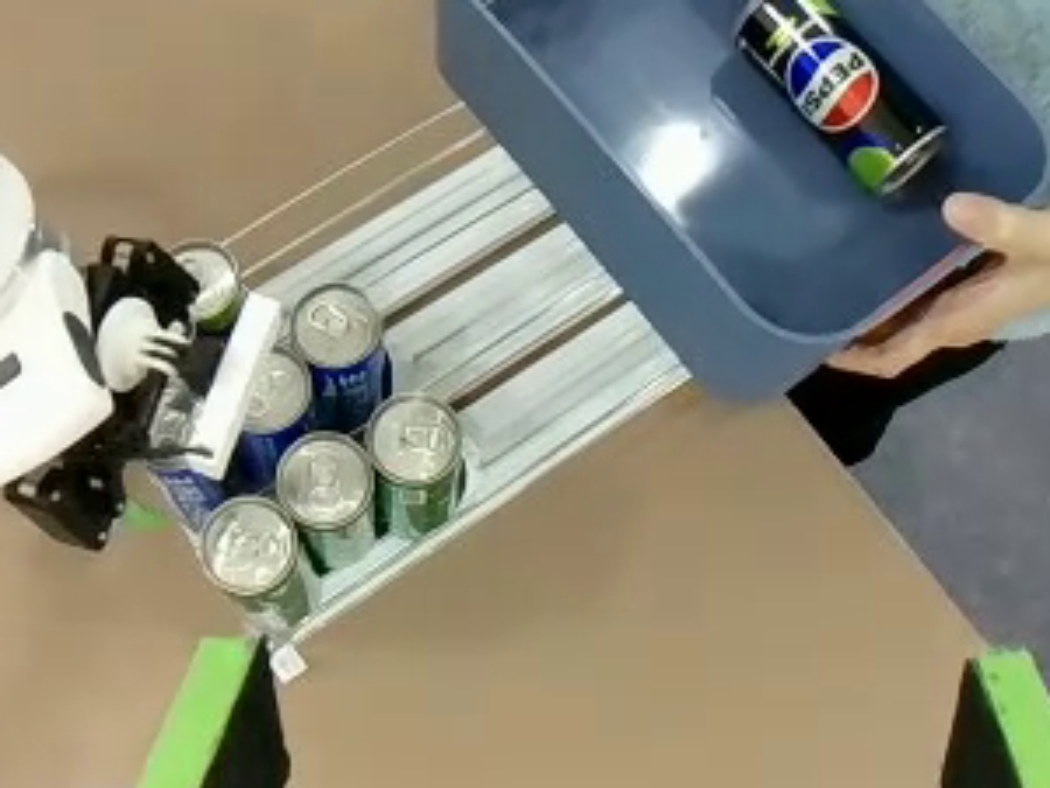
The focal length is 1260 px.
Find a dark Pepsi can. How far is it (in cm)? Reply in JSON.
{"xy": [792, 33], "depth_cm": 68.6}
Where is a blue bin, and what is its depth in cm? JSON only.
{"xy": [589, 29], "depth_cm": 73.0}
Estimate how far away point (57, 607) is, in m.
0.73
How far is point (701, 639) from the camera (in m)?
0.78
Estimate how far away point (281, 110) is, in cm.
89.1
